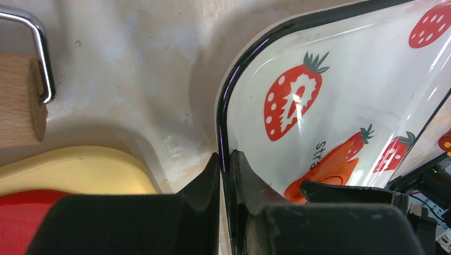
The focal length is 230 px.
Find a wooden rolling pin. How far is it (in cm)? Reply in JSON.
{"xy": [22, 108], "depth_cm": 6.9}
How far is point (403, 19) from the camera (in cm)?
15.5
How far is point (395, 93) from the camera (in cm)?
21.4
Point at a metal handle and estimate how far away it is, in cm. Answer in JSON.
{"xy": [14, 14], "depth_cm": 6.4}
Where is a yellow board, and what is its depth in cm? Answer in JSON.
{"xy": [80, 169], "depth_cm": 11.8}
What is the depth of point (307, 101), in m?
0.16
